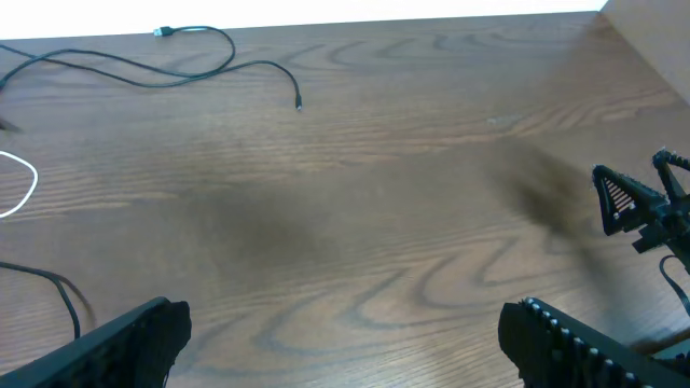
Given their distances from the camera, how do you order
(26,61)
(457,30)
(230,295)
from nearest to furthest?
(230,295) → (26,61) → (457,30)

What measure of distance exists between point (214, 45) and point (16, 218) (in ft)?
1.319

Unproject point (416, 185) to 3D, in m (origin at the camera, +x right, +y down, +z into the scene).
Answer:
(0.110, -0.014, 0.562)

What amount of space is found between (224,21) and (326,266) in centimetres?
50.4

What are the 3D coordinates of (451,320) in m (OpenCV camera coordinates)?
(0.138, 0.169, 0.466)

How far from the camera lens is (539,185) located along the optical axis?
0.605 meters

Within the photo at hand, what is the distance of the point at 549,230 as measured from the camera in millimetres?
564

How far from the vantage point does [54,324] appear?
389mm

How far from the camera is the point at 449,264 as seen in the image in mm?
505

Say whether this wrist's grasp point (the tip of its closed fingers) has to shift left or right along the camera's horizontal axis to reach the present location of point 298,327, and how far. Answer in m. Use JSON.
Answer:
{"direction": "left", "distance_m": 0.060}

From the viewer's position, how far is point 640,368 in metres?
0.060

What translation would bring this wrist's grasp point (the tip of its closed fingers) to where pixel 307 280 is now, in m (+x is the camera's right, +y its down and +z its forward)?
(-0.052, 0.080, 0.365)

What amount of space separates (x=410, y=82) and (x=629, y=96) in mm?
517

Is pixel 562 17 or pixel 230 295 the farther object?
pixel 562 17

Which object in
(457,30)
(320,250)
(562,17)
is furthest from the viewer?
(562,17)

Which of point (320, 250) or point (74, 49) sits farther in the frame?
point (74, 49)

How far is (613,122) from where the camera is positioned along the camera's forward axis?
28.43 inches

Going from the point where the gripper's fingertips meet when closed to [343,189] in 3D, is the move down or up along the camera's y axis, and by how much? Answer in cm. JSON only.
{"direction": "up", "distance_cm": 4.2}

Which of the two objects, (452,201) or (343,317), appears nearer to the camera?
(343,317)

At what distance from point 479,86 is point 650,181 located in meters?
0.367

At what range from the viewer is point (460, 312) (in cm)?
47.4

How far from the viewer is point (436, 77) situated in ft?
2.290

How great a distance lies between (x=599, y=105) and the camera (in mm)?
742

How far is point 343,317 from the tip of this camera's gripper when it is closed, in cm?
37.2

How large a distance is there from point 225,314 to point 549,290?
0.454 meters

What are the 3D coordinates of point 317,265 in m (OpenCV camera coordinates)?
(-0.041, 0.096, 0.473)

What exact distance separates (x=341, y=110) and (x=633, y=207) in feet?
1.413
